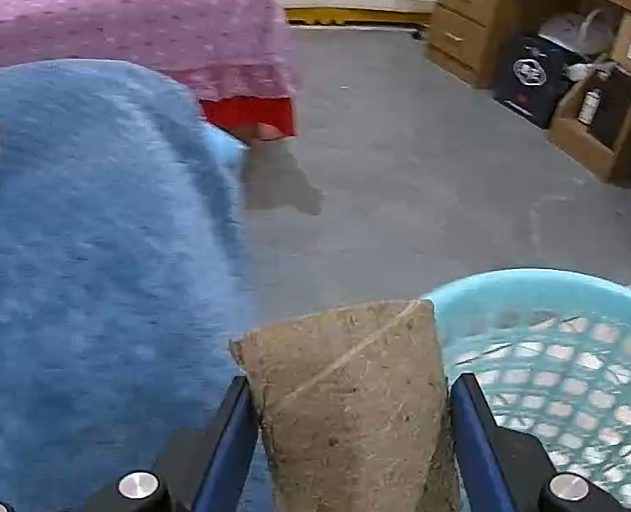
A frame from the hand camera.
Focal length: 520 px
Operator: Guess how far the point at x=554, y=424 is from the lens.
Robot: ~32.7cm
Operator: Distance of the point at x=586, y=367 from camera < 22cm? Answer yes or no.
Robot: No
Operator: Am I right that the point at x=467, y=37 is closer to the camera than the point at x=303, y=102, or not? Answer yes or no.
Robot: No
Operator: How far away does the point at x=192, y=205 sit from the point where this was shot?
Robot: ~34.1cm
Operator: What's the z-distance of the point at x=112, y=264 from the camera?
Robot: ~24.7cm
Operator: what's the real distance the point at x=554, y=424 to the point at x=467, y=37
Robot: ~197.9cm
Operator: In this image, is the point at x=180, y=434 over 7.3cm away from the camera? Answer yes or no.
Robot: Yes
Operator: Estimate how far the point at x=303, y=102 lies from the point at x=192, y=205 in the physical scene.
Robot: ~140.0cm
